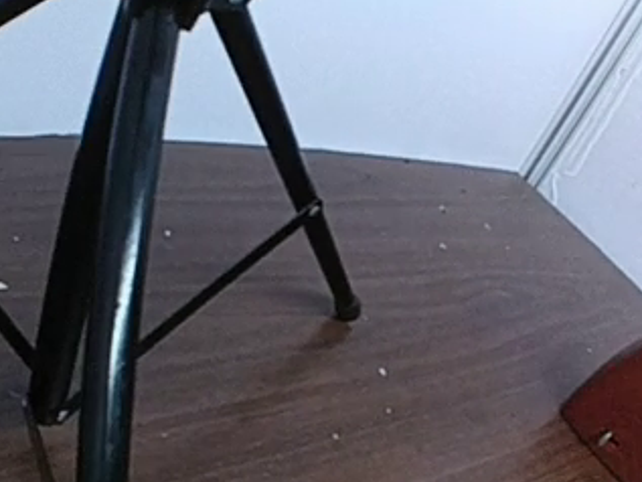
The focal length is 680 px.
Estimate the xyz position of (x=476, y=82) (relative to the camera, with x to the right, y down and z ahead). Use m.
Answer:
(0.184, -0.193, 0.789)

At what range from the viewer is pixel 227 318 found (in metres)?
0.428

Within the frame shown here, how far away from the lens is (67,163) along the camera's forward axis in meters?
0.502

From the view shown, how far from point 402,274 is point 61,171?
287 millimetres

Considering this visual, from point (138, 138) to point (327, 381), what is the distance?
284 millimetres

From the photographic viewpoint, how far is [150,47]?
0.168 m

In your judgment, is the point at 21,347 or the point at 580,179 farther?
the point at 580,179

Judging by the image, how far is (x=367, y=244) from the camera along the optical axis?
0.585 m

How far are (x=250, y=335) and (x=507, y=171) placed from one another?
613mm

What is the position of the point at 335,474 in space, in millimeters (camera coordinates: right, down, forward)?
(8, 128, 357)

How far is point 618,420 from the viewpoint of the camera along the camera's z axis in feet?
1.515

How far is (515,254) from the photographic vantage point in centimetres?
70.9

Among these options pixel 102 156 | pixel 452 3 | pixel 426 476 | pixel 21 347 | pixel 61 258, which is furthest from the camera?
pixel 452 3

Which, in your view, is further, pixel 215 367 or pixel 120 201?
pixel 215 367

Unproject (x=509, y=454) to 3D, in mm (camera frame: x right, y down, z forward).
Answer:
(128, 142, 431)

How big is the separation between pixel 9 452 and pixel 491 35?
2.186ft

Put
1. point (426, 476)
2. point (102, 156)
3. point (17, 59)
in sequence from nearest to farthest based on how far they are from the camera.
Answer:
point (102, 156) → point (426, 476) → point (17, 59)

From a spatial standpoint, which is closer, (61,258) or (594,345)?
(61,258)

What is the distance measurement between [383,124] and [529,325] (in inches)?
11.14

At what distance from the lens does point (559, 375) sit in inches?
21.42

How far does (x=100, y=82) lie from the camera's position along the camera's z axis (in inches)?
8.20

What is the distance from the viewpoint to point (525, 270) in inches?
27.01

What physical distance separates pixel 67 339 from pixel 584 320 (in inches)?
21.30
